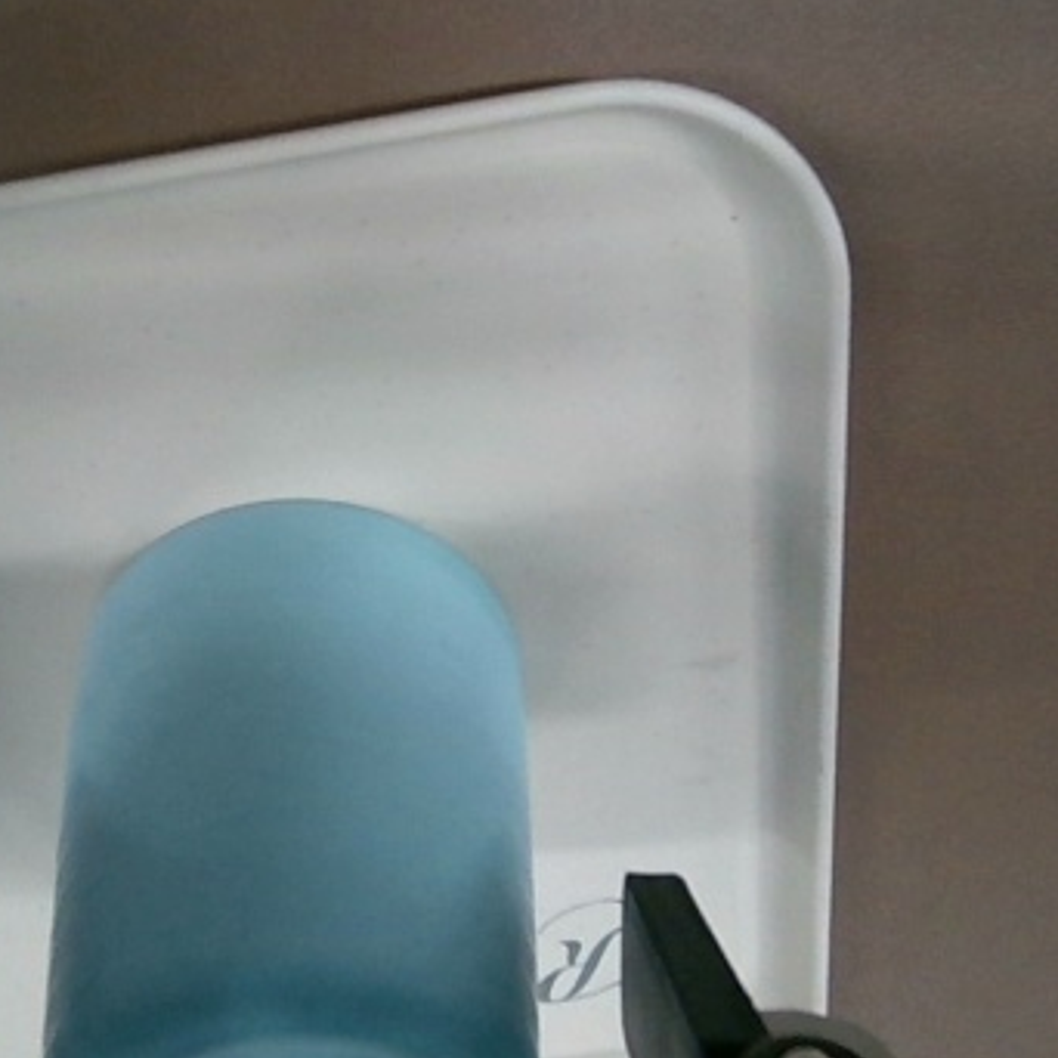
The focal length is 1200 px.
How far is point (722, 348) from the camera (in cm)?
18.0
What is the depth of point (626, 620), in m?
0.20
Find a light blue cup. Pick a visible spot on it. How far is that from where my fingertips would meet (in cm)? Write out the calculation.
Where the fingertips would meet: pixel (287, 905), depth ≈ 16.4 cm
Light blue cup: pixel (292, 842), depth ≈ 13.3 cm
Ahead = object depth - fingertip depth = 13.3 - 16.4 = -3.1 cm
Right of the fingertips ≈ 0.3 cm
Down from the fingertips ≈ -1.9 cm
Distance = sqrt(ahead^2 + right^2 + down^2) = sqrt((-3.1)^2 + 0.3^2 + (-1.9)^2) = 3.6 cm
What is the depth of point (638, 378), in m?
0.18
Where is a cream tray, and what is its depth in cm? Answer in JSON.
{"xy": [663, 317], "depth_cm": 17.8}
